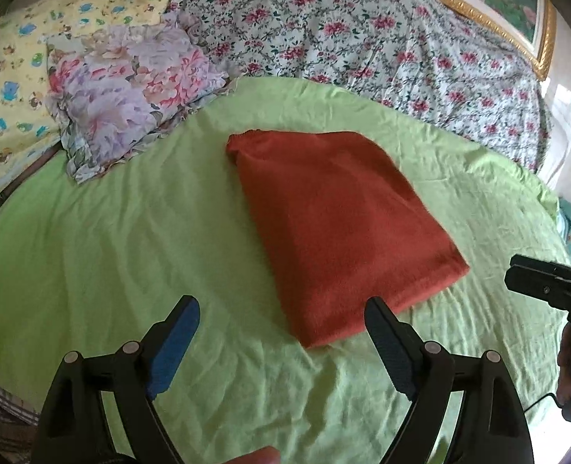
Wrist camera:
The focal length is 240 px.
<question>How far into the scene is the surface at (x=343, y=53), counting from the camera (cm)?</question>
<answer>44.3</answer>
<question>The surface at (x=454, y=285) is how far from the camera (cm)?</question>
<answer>27.1</answer>
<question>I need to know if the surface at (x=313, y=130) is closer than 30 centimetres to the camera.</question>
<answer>Nope.</answer>
